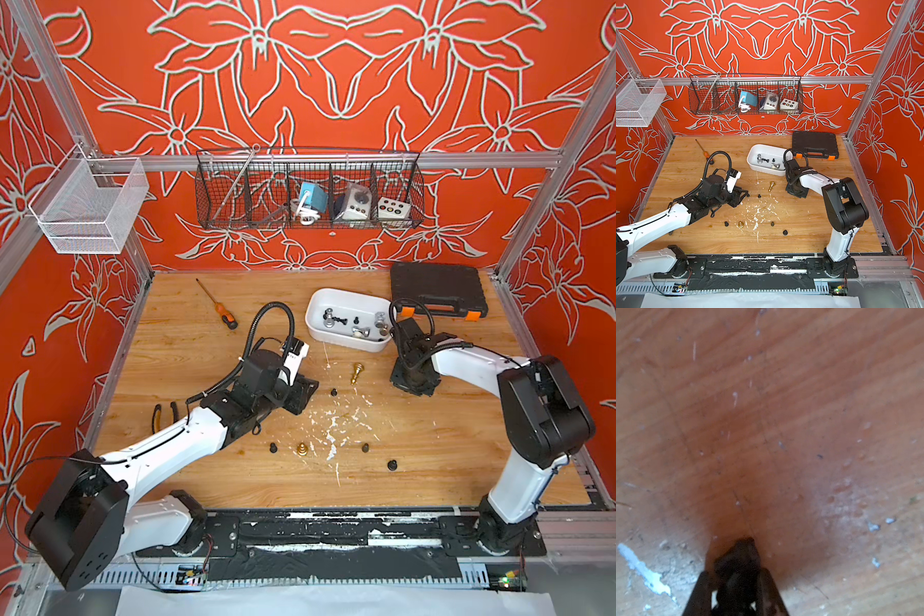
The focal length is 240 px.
Which is nearer to us in this shot, pixel (680,392) or pixel (888,523)?

pixel (680,392)

What's the depth of pixel (908,514) in this frame, in centimetres? Round it. Just the number.

10

How far into the scene is pixel (795,467), counting from the camera, in centimetres? Round it. Just the number.

9

If I drew a straight line from pixel (859,528) to pixel (795,467), how long would it be, in centimetres? Round it. Just the number.

3

How far is pixel (650,482) from where the picture was taken, in centimetres? Round it. Just the number.

9

